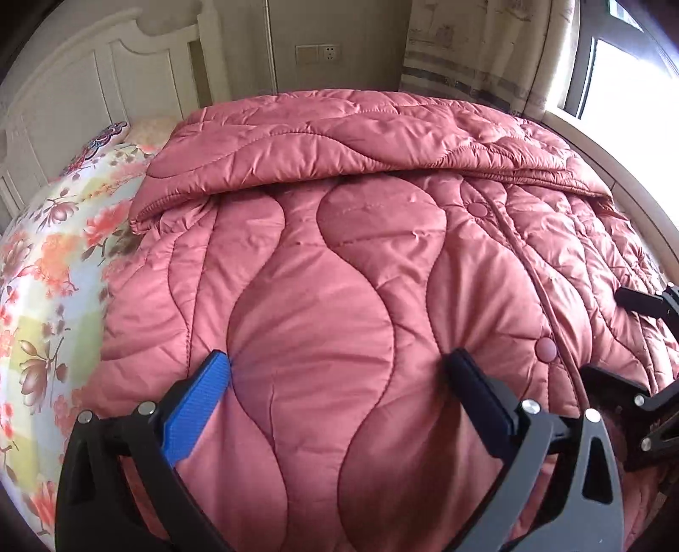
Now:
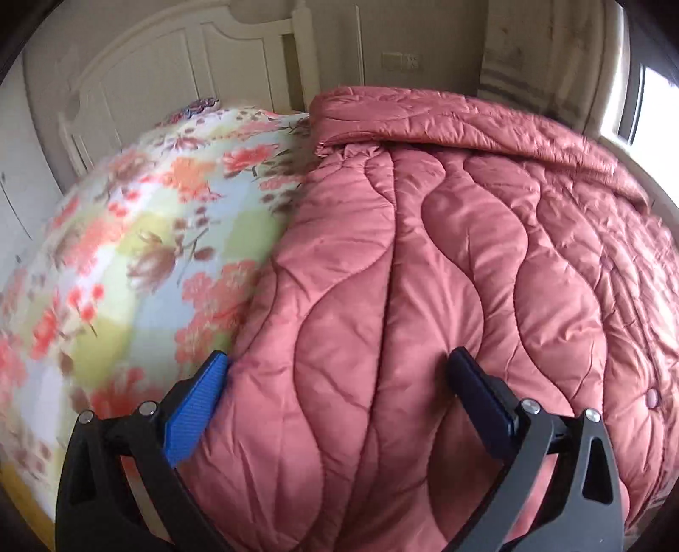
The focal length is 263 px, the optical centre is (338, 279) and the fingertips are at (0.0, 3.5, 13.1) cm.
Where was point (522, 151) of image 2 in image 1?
[419, 163]
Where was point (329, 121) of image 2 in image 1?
[147, 181]
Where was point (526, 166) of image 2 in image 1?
[428, 184]
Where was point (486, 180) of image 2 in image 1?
[343, 236]
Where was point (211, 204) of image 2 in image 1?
[67, 300]
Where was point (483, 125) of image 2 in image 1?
[355, 135]
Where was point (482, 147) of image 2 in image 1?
[349, 171]
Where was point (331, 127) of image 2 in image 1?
[145, 192]
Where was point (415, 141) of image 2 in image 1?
[245, 187]
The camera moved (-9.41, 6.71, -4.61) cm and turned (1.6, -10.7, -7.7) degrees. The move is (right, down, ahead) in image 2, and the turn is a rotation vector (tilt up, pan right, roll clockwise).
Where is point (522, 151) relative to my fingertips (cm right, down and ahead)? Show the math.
Same point in image 1: (419, 163)
Lens distortion: too large to triangulate
Estimated depth ~ 19.7 cm
Right of the camera ~ 18.9 cm
Down from the camera ~ -13.2 cm
From the fingertips = (right, down, depth) - fingertips = (18.9, -13.2, 19.7) - (0.0, 3.5, 13.1) = (18.9, -16.7, 6.6) cm
Would closing now pinch that exact spot? no
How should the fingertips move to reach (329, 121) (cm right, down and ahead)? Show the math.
Same point in image 1: (147, 181)
Lens distortion: too large to triangulate
Estimated depth ~ 22.2 cm
Right of the camera ~ -0.9 cm
Down from the camera ~ -15.4 cm
From the fingertips = (right, down, depth) - fingertips = (-0.9, -15.4, 22.2) - (0.0, 3.5, 13.1) = (-0.9, -18.9, 9.1) cm
Would closing now pinch that exact spot? no
